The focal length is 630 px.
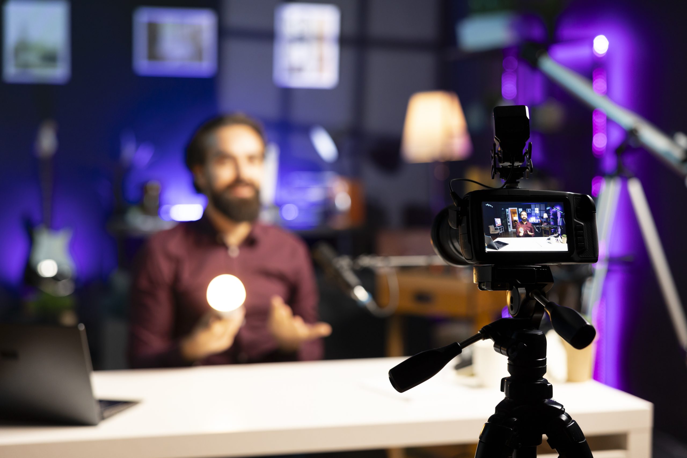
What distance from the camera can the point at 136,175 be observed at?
465 centimetres

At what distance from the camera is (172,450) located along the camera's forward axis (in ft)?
3.57

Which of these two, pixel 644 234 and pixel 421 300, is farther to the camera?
pixel 421 300

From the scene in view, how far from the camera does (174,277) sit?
232 centimetres

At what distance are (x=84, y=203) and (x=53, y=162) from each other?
0.37 metres

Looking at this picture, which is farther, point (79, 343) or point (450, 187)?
point (79, 343)

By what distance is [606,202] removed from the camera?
231cm

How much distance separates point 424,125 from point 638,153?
1333mm

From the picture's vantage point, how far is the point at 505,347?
29.8 inches

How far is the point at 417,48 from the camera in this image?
5219 millimetres

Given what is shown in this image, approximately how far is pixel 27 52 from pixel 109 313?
2.20m

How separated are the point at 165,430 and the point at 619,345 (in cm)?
262

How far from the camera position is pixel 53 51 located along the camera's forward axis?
4.65 m

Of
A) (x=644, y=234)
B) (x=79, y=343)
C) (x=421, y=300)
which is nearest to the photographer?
(x=79, y=343)

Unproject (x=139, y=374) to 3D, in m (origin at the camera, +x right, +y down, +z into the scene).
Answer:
(-0.50, 0.35, 1.55)

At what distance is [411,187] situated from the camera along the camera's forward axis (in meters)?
5.15

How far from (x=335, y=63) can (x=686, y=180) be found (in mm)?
2963

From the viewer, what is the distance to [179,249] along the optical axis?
2.37 metres

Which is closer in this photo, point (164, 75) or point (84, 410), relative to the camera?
point (84, 410)

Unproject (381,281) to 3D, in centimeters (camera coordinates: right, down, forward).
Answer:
(21, 29, 346)

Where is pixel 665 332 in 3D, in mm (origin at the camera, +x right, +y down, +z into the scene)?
(1463, 471, 2875)

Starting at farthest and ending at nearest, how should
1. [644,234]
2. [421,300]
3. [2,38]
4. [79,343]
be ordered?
[2,38], [421,300], [644,234], [79,343]

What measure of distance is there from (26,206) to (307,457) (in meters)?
3.41
